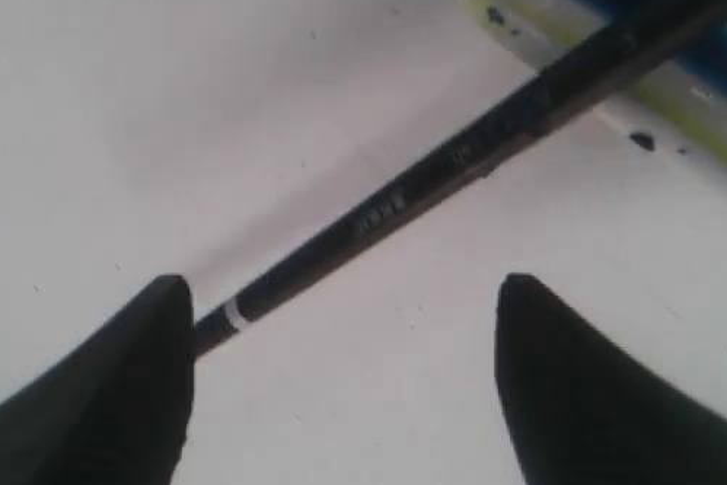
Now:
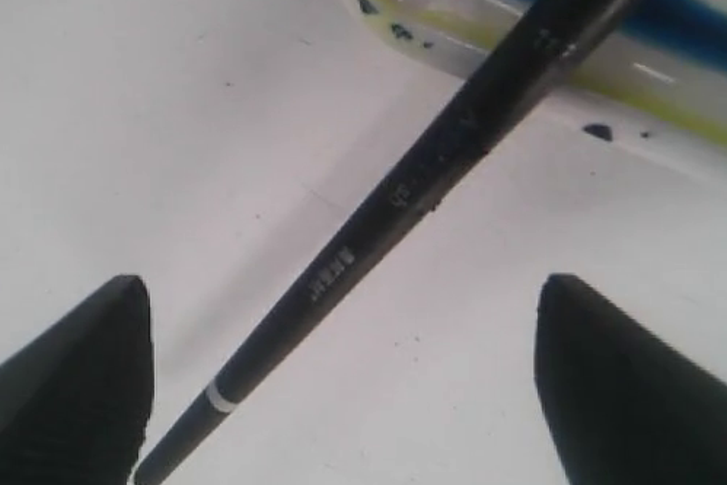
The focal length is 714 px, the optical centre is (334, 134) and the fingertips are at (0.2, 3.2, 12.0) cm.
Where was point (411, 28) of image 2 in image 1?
[505, 15]
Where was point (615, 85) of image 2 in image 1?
[665, 103]
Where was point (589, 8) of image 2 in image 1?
[667, 25]
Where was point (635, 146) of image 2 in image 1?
[671, 159]
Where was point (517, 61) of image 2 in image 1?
[599, 55]
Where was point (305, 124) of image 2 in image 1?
[374, 87]
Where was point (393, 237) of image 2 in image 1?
[444, 191]
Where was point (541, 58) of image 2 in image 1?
[620, 57]
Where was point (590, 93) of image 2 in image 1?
[642, 106]
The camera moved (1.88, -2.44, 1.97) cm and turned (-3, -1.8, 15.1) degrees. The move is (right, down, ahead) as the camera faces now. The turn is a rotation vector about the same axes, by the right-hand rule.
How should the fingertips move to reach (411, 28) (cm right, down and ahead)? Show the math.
In image 1: (505, 15)
Lens distortion: small
With the camera's turn undone = (505, 15) rotated by (3, 1.8, -15.1) degrees = (488, -69)
Shift in y = -69 − 28 = -97 px
Pixels from centre = -69 − 134 = -203 px
Depth = (focal length × move down − pixels from centre × move ahead) ÷ shift = (714 × (-2.44) − (-203) × 1.97) ÷ (-97) = (-1742.16 − (-399.91)) ÷ (-97) = -1342.25 ÷ (-97) = 13.8 cm
Right of the camera = (x − centre x) × depth ÷ focal length = (411 − 334) × 13.8 ÷ 714 = 1.5 cm
Down from the camera = (y − centre y) × depth ÷ focal length = (28 − 134) × 13.8 ÷ 714 = -2.0 cm
Offset = (right, down, depth) − fingertips = (1.5, -2.0, 13.8) − (0.2, 3.2, 12.0) = (1.3, -5.2, 1.8) cm
Between the fingers? no
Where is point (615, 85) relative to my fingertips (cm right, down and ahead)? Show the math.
In image 1: (665, 103)
Lens distortion: small
With the camera's turn undone = (665, 103) rotated by (3, 1.8, -15.1) degrees = (670, -25)
Shift in y = -25 − 85 = -110 px
Pixels from centre = -25 − 134 = -159 px
Depth = (focal length × move down − pixels from centre × move ahead) ÷ shift = (714 × (-2.44) − (-159) × 1.97) ÷ (-110) = (-1742.16 − (-313.23)) ÷ (-110) = -1428.93 ÷ (-110) = 13.0 cm
Right of the camera = (x − centre x) × depth ÷ focal length = (615 − 334) × 13.0 ÷ 714 = 5.1 cm
Down from the camera = (y − centre y) × depth ÷ focal length = (85 − 134) × 13.0 ÷ 714 = -0.9 cm
Offset = (right, down, depth) − fingertips = (5.1, -0.9, 13.0) − (0.2, 3.2, 12.0) = (4.9, -4.1, 1.0) cm
Between the fingers? no
